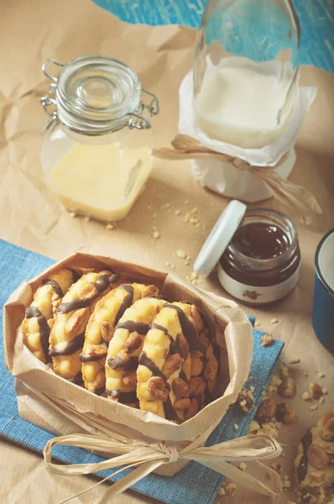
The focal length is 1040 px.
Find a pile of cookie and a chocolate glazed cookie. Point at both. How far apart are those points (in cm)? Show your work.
Pile of cookie: pixel (122, 341), depth ≈ 58.9 cm
Chocolate glazed cookie: pixel (174, 364), depth ≈ 58.7 cm
Gap across the image ≈ 3.2 cm
Depth gap = 58.9 − 58.7 = 0.2 cm
Straight-line distance = √(gap across the image² + depth gap²) = √(3.2² + 0.2²) = 3.2 cm
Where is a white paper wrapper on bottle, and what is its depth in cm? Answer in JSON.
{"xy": [253, 156], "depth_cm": 75.1}
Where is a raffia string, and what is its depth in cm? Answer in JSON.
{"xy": [263, 173], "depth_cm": 75.9}
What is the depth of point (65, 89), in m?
0.719
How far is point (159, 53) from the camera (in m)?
0.893
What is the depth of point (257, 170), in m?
0.757
